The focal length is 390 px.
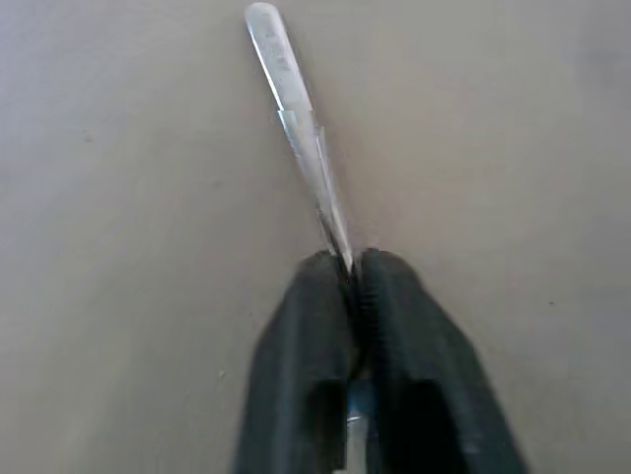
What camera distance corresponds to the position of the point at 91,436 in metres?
0.089

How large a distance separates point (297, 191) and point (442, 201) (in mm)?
39

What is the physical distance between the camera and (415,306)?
0.236 ft

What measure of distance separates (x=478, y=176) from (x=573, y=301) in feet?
0.130

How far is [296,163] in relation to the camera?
11.1cm

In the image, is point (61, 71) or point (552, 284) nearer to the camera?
point (552, 284)

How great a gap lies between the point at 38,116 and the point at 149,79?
38 millimetres

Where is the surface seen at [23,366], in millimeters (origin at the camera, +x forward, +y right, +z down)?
(96, -74, 33)

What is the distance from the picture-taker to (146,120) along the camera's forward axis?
0.400 ft

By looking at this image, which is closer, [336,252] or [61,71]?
[336,252]

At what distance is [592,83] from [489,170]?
0.155ft

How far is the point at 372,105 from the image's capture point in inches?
4.61

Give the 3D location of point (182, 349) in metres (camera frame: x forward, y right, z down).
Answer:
(0.095, -0.033, 0.027)

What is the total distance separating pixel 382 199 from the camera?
105mm

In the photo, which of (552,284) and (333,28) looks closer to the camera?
(552,284)

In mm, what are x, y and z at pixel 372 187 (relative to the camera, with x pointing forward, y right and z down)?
(107, 15, -14)

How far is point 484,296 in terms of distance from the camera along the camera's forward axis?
0.095 metres

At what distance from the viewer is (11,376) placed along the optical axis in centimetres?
9.6

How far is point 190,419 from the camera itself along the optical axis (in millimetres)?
88

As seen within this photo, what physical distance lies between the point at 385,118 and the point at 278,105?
3.3cm
